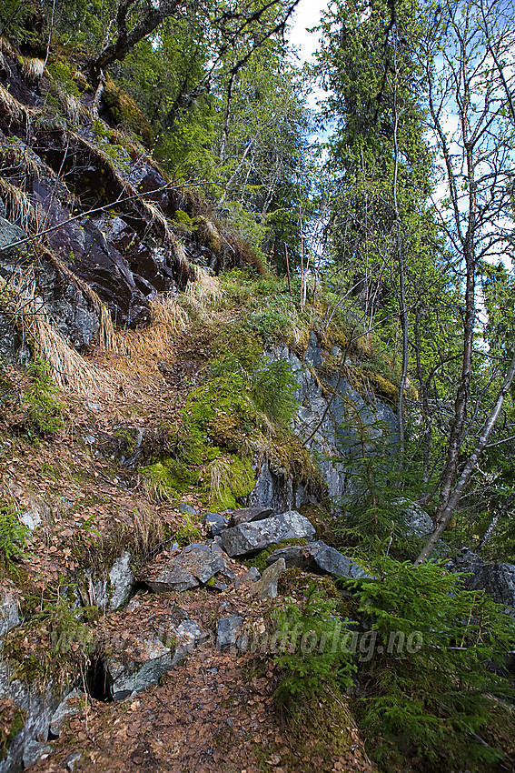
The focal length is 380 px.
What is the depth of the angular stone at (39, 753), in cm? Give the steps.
Endpoints: (22, 763), (51, 747)
Physical span: about 16.2 cm
Apparent span = sqrt((51 - 22)^2 + (763 - 747)^2) = 33 px
Distance from the camera = focal length * physical span / apparent span = 380 * 16.2 / 33 = 186.5 cm
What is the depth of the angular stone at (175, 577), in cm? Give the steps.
Endpoints: (144, 581), (194, 577)
Physical span: about 39.7 cm
Apparent span = sqrt((194 - 144)^2 + (581 - 577)^2) = 50 px
Distance from the camera = focal length * physical span / apparent span = 380 * 39.7 / 50 = 301.7 cm
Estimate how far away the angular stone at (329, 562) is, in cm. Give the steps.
Endpoints: (312, 563), (351, 563)
Physical span: about 33.5 cm
Apparent span = 351 - 312 = 39 px
Distance from the camera = focal length * physical span / apparent span = 380 * 33.5 / 39 = 326.4 cm
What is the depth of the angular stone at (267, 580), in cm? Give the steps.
Endpoints: (283, 558), (253, 596)
Physical span: about 38.4 cm
Apparent span = sqrt((283 - 253)^2 + (596 - 558)^2) = 48 px
Distance from the camera = focal length * physical span / apparent span = 380 * 38.4 / 48 = 304.0 cm
